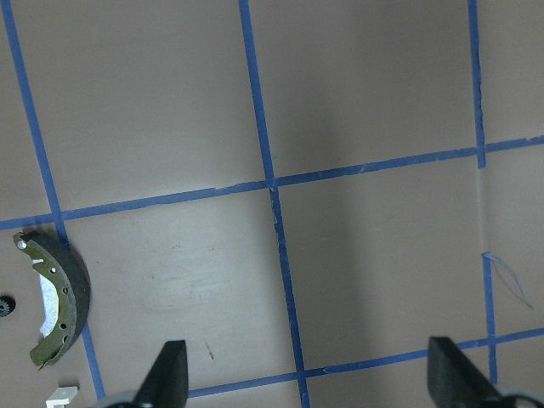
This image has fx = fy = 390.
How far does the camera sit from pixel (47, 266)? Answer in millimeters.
It's roughly 418 mm from the lens.
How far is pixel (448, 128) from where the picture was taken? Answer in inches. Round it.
17 in from the camera.
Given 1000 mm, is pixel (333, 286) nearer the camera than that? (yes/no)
yes
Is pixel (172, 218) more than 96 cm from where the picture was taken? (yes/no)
no
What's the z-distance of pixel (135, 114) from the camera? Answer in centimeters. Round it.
The depth is 42 cm.
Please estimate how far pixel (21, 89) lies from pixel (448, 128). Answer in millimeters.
That's roughly 461 mm.
